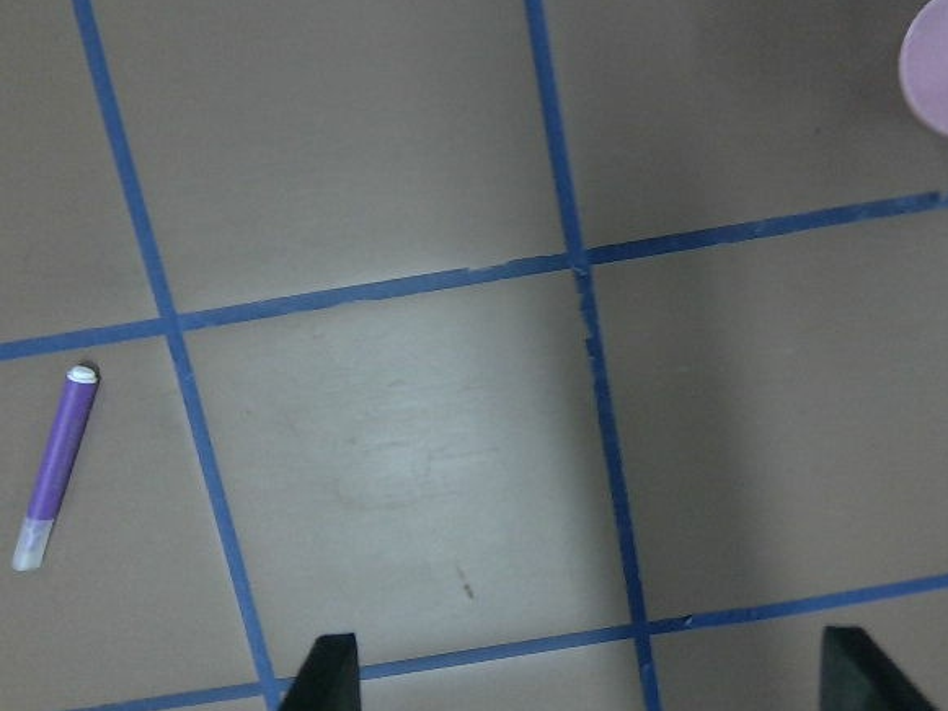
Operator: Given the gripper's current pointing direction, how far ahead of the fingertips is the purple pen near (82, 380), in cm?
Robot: 23.9
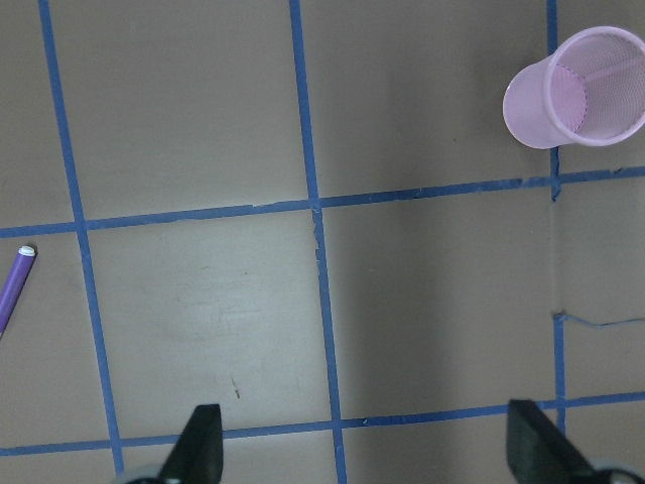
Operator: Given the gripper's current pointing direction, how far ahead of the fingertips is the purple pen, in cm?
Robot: 31.4
